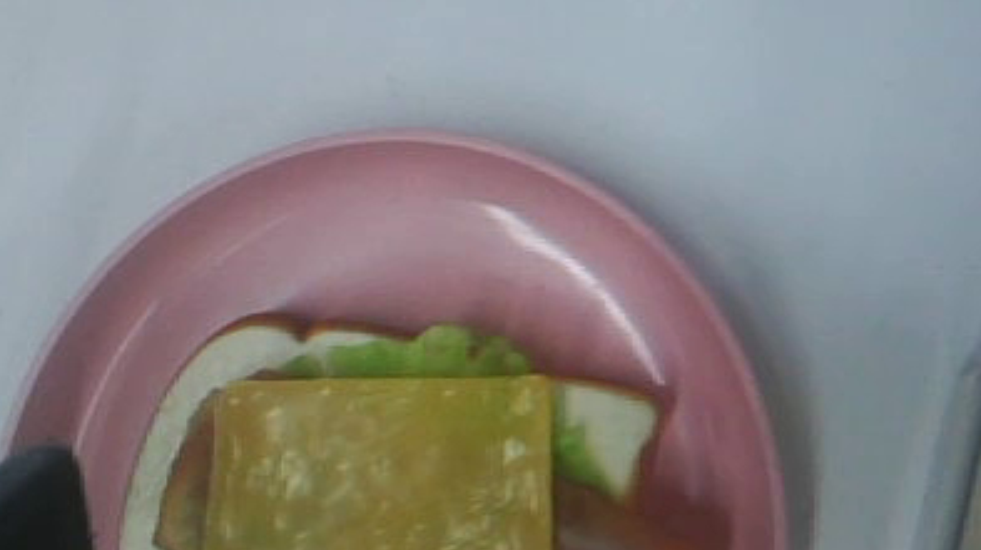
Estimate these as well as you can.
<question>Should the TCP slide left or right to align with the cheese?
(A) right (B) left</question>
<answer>(B) left</answer>
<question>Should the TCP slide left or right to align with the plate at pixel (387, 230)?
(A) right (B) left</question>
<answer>(B) left</answer>
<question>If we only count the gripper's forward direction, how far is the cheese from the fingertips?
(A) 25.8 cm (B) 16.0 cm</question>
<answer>(B) 16.0 cm</answer>
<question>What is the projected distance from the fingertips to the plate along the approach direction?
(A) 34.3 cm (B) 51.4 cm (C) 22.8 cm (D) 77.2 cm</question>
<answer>(C) 22.8 cm</answer>
